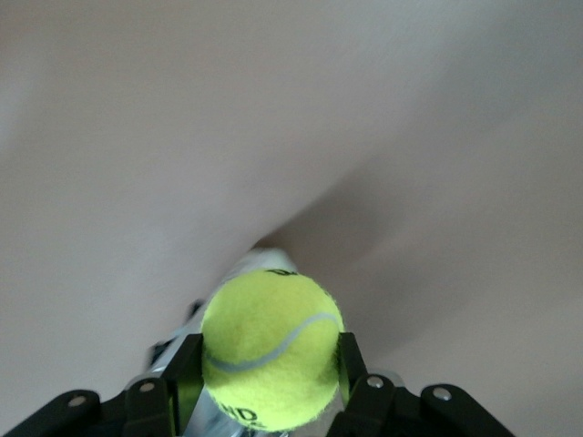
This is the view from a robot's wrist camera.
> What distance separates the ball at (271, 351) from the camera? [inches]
5.3
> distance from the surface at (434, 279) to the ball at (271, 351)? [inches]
12.5
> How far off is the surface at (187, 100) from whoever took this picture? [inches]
14.6
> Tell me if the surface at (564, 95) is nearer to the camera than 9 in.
No.
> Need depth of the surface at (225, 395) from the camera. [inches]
5.4
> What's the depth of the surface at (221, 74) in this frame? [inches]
14.0
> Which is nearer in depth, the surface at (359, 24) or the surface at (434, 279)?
surface at (359, 24)
